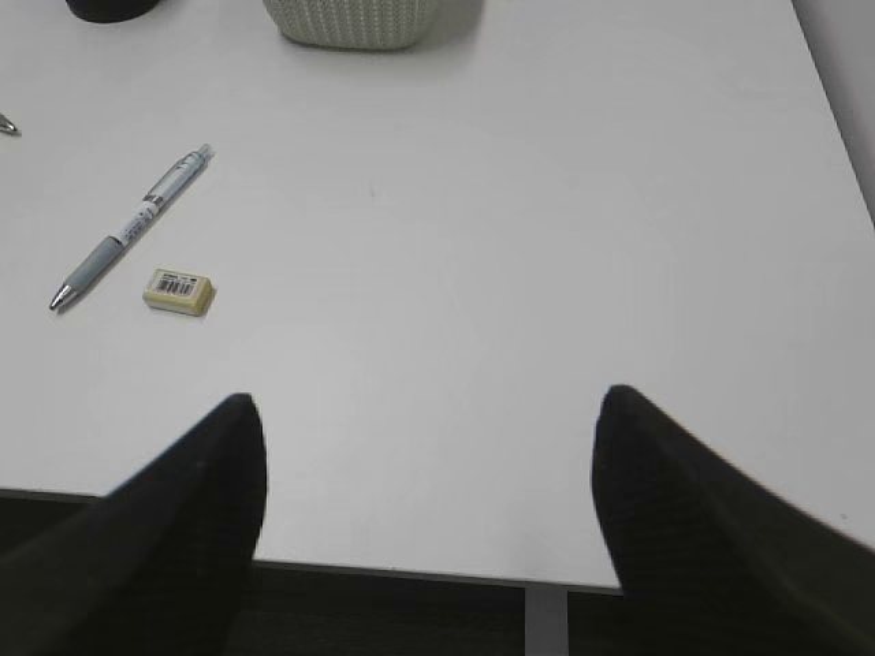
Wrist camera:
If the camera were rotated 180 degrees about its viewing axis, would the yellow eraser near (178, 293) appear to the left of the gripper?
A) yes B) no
B) no
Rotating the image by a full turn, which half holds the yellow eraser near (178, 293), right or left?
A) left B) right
A) left
